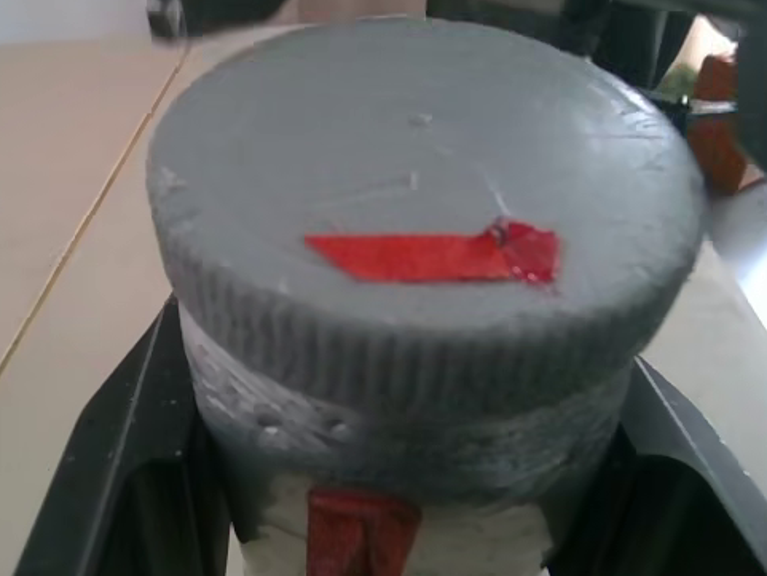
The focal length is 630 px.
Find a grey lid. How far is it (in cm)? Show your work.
Pixel: (394, 125)
Edges: (153, 216), (700, 216)
Apparent span = 700 − 153 = 547 px
Physical span ≈ 4.9 cm
Distance = focal length × physical span ÷ apparent span = 630 × 4.9 ÷ 547 = 5.6 cm
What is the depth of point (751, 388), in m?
0.272
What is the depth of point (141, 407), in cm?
6.4
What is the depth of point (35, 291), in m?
0.361
